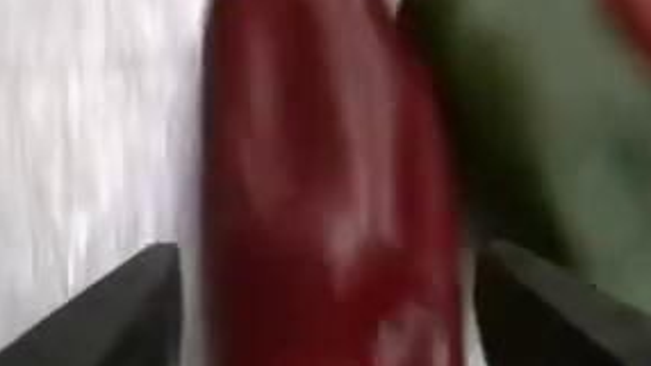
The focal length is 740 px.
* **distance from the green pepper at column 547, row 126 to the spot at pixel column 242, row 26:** 6.2 cm.
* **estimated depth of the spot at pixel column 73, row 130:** 15.6 cm.
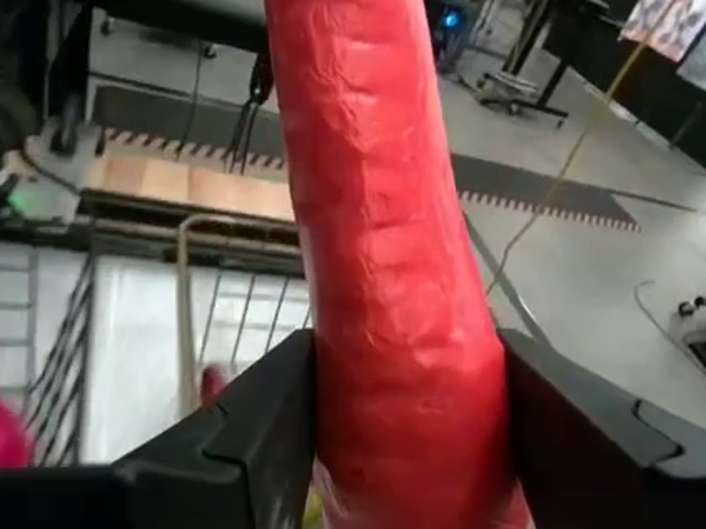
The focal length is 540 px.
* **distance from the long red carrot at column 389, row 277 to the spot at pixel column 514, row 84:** 521.7 cm.
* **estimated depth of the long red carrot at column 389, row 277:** 9.2 cm.
